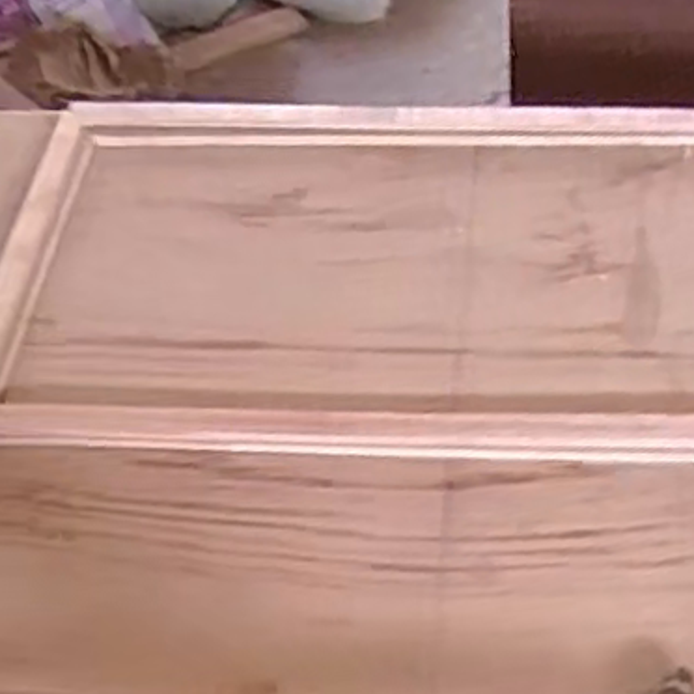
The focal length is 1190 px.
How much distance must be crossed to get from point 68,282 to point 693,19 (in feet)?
3.02

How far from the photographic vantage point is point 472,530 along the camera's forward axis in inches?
28.24

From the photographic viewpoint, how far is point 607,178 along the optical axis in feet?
2.89

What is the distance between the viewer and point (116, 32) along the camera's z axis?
184.1 centimetres

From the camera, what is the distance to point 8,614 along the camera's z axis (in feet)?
2.34

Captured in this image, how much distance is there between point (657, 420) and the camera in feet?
2.39

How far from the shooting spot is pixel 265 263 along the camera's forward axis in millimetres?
863

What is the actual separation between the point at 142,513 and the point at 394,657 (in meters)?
0.18

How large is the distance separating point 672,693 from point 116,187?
20.94 inches

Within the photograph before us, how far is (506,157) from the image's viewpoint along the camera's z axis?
90.4cm

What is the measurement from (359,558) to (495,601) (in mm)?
85

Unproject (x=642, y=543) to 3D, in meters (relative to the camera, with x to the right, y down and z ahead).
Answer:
(0.174, 0.116, 0.697)

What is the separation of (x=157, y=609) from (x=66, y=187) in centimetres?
34.2

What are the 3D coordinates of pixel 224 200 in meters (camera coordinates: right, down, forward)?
(-0.091, -0.110, 0.901)

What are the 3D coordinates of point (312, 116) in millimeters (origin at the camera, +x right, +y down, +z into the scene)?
(-26, -181, 931)

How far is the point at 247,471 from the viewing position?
756 mm

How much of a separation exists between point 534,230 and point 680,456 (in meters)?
0.21

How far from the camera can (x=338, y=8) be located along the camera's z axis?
2.02 metres
